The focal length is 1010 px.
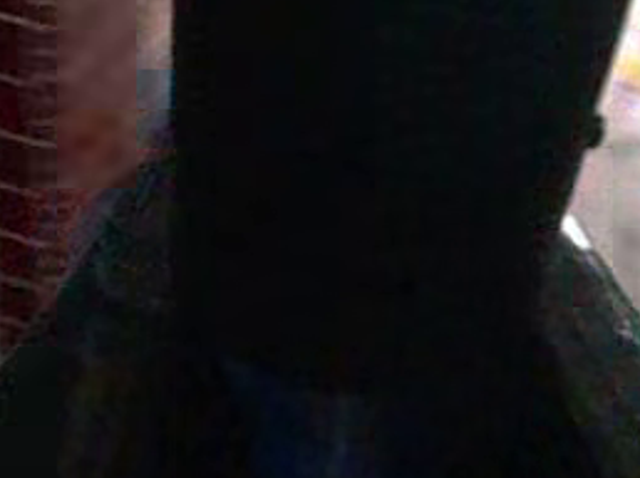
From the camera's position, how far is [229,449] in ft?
0.232

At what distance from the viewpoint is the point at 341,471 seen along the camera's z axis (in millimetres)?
72

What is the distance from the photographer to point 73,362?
0.207 feet

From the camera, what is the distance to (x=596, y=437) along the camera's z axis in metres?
0.066

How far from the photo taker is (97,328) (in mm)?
65

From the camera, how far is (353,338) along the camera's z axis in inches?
2.57

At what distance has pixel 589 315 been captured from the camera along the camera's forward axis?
2.81 inches

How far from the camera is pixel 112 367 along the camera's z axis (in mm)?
63

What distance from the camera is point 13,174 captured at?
0.697m
